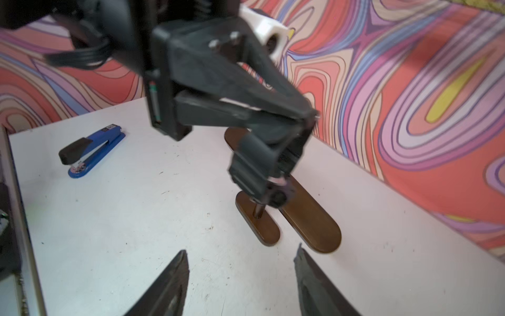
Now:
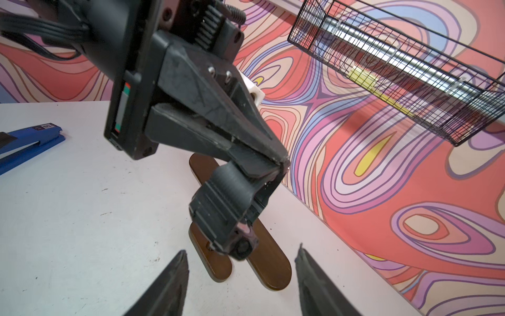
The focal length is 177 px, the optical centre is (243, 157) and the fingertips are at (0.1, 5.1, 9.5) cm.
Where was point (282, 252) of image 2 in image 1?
[327, 217]
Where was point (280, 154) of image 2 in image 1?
[298, 111]
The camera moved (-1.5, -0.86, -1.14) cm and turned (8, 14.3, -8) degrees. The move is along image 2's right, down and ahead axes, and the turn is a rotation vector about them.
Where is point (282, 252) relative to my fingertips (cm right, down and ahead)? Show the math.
In image 1: (327, 217)
Lens distortion: small, but non-square pixels can throw off triangulation
Estimated depth ≈ 25.6 cm
Right of the camera ≈ 5.5 cm
Down from the camera ≈ 12.9 cm
From the fingertips = (right, down, depth) − fingertips = (5.5, 12.9, 25.6) − (0.1, 5.1, 9.5) = (5.4, 7.8, 16.1) cm
Would closing now pinch that exact spot? no
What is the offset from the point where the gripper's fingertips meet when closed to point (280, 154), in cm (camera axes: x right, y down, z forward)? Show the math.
In image 1: (298, 111)
Lens distortion: small
Without the rotation = (298, 111) rotated by (-8, -14.3, 8) degrees = (255, 143)
Shift in x = 255 − 280 = -25 px
Pixels from centre = 255 − 243 = 12 px
Depth = (focal length × move right − pixels from centre × move ahead) / shift = (177 × (-1.5) − 12 × (-1.14)) / (-25) = (-265.5 − (-13.68)) / (-25) = -251.82 / (-25) = 10.1 cm
Right of the camera = (x − centre x) × depth / focal length = (280 − 243) × 10.1 / 177 = 2.1 cm
Down from the camera = (y − centre y) × depth / focal length = (154 − 157) × 10.1 / 177 = -0.2 cm
From the fingertips = (right, down, depth) − fingertips = (2.1, -0.2, 10.1) − (0.1, 5.1, 9.5) = (2.0, -5.3, 0.6) cm
Would closing now pinch that exact spot? no
